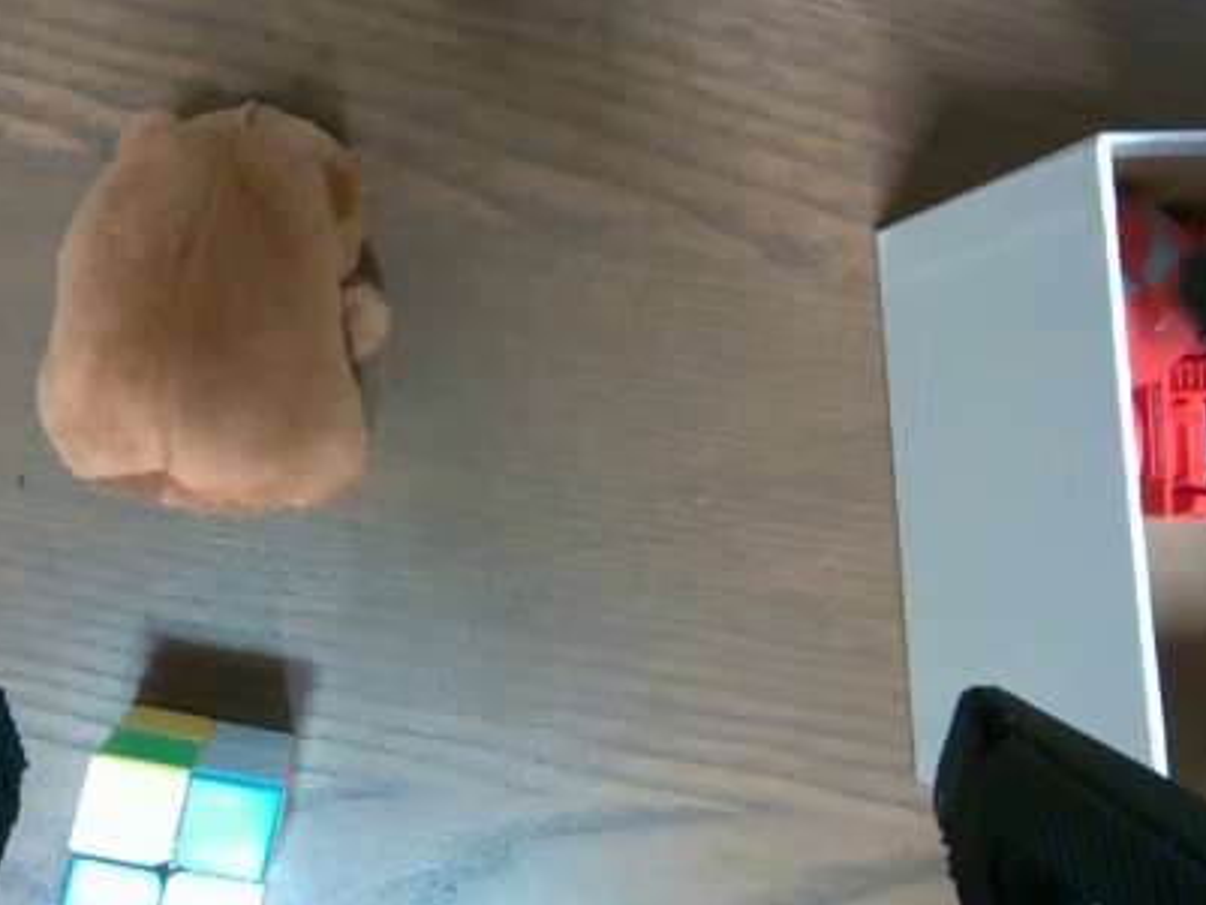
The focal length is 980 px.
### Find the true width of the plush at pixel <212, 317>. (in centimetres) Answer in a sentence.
The plush at pixel <212, 317> is approximately 9 centimetres in width.

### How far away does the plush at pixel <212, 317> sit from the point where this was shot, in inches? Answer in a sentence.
The plush at pixel <212, 317> sits 9 inches from the camera.

